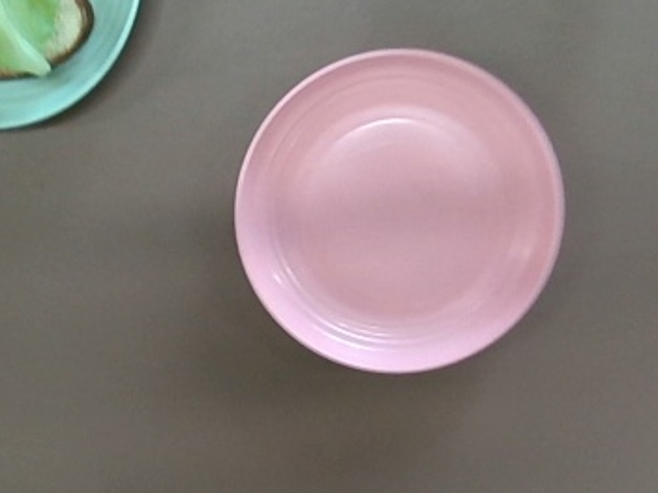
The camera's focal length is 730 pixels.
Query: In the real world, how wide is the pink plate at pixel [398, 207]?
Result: 19.7 centimeters
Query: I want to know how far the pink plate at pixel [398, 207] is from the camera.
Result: The depth is 45.4 centimeters.
